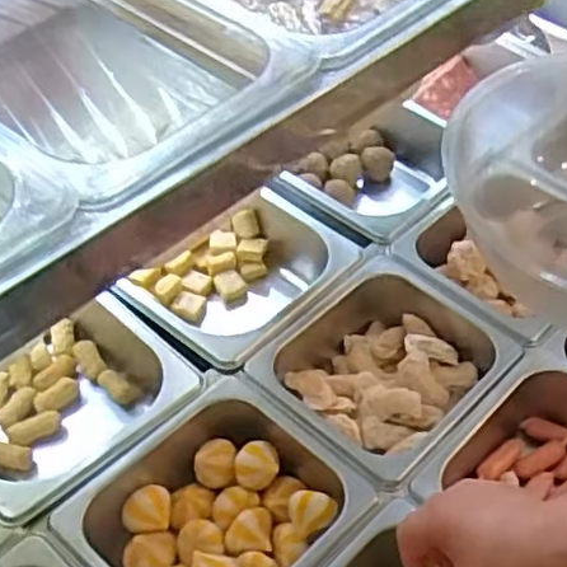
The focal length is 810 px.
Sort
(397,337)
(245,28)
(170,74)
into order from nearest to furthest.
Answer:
(245,28) < (170,74) < (397,337)

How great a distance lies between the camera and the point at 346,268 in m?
0.694

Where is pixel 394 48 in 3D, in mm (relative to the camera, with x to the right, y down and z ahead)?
(69, -139, 496)

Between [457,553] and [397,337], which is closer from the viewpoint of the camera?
[457,553]

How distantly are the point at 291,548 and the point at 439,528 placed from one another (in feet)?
0.464

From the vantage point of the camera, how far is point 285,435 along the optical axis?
597mm

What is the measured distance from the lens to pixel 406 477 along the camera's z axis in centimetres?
55.8

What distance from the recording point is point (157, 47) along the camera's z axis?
0.568m

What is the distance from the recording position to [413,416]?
0.629 metres

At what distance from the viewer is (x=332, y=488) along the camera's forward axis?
1.913 ft

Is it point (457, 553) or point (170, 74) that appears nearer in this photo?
point (457, 553)

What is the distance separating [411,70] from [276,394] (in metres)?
0.254

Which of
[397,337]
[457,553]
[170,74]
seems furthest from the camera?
[397,337]

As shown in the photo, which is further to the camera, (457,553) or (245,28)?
(245,28)

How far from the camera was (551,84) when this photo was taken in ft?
2.660

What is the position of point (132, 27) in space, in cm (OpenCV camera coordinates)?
(-9.7, -16.9, 57.9)

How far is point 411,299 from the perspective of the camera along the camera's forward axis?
2.293 ft

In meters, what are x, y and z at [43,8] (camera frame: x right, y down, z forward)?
(-0.163, -0.188, 0.610)

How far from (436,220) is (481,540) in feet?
1.172

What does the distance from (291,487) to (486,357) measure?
0.206 meters

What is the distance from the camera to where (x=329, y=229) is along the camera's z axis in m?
0.737

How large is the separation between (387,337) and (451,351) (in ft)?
0.192

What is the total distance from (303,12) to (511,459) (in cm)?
36.5
